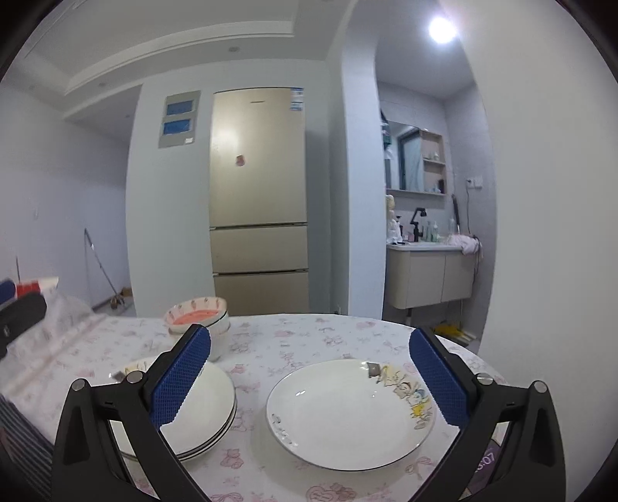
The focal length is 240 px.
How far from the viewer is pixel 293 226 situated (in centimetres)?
122.8

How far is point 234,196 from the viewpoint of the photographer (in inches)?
45.75

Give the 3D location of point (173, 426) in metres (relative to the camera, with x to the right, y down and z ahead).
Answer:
(-0.160, 0.201, 0.194)

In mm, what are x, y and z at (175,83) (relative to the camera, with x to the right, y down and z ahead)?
(-1144, -1510, 1393)

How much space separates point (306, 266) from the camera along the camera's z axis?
1.266 meters

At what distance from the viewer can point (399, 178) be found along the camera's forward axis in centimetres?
177.8

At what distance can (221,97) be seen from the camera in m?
1.060

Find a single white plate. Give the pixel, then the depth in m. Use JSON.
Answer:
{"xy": [350, 413], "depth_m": 0.256}

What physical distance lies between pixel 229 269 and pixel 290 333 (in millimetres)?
803

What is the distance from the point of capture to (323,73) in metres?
1.590

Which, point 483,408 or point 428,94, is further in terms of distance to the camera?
point 428,94

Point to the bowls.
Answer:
(197, 315)

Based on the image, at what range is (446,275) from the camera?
58.31 inches

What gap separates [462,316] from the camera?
179.6 cm

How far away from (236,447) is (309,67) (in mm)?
2308

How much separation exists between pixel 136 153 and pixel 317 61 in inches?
68.48

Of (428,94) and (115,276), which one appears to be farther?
(115,276)

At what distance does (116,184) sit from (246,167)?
2.876 metres

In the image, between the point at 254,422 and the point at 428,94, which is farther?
the point at 428,94

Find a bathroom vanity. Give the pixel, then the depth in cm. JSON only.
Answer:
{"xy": [429, 274], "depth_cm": 145.4}
